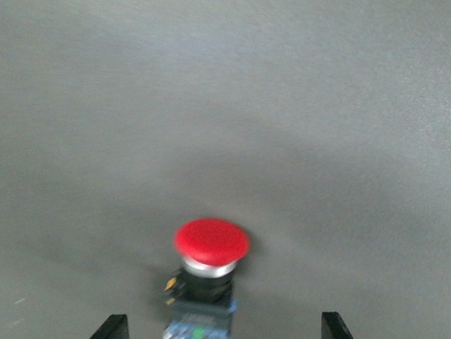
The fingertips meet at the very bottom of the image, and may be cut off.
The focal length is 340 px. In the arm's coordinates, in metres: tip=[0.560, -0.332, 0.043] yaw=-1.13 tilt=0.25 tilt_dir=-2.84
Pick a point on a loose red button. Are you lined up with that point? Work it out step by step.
Loose red button: at (208, 284)
Going straight down, the gripper lands at: (230, 304)
Error right in the picture ~ -0.012 m
Error up in the picture ~ 0.015 m
Picture right, in the arm's axes = (cos(yaw), sin(yaw)) = (cos(-1.13), sin(-1.13)) = (0.427, -0.904)
Picture up, in the arm's axes = (-sin(yaw), cos(yaw)) = (0.904, 0.427)
Move = error right * picture right + error up * picture up = -0.012 * (0.427, -0.904) + 0.015 * (0.904, 0.427) = (0.008, 0.017) m
Target = tip + move = (0.560, -0.332) + (0.008, 0.017) = (0.568, -0.315) m
Distance to move = sqrt(0.008**2 + 0.017**2) = 0.019 m
Lined up (within 0.02 m)? 0.019 < 0.02, so yes
